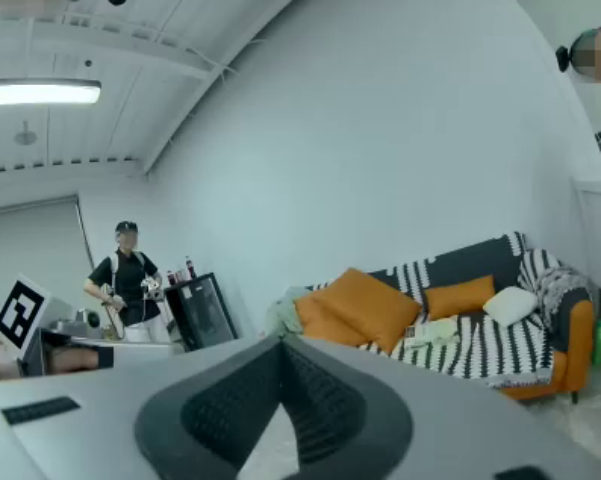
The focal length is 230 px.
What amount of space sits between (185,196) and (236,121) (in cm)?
127.1

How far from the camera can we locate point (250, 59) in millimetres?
1678

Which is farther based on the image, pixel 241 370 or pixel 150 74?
pixel 150 74

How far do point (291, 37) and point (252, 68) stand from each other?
0.461m

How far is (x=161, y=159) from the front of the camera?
2.893 meters

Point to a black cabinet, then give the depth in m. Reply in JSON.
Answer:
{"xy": [202, 309], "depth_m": 2.101}

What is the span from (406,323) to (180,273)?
2.163 metres

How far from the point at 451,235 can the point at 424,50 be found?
109.9 cm

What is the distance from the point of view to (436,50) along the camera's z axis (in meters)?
0.972

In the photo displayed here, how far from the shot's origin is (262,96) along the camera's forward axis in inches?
66.98

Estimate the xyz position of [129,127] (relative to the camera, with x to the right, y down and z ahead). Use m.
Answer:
(-2.055, -1.332, 2.149)

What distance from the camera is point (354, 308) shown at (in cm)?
124.8

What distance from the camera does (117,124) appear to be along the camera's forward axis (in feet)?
6.559

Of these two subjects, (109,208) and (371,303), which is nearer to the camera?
(371,303)

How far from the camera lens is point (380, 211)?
1.423 m

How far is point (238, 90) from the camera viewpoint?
71.99 inches

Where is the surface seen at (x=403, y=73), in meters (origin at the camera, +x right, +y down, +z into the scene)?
(0.633, -0.982, 1.117)

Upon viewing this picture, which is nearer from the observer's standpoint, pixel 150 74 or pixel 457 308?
pixel 457 308
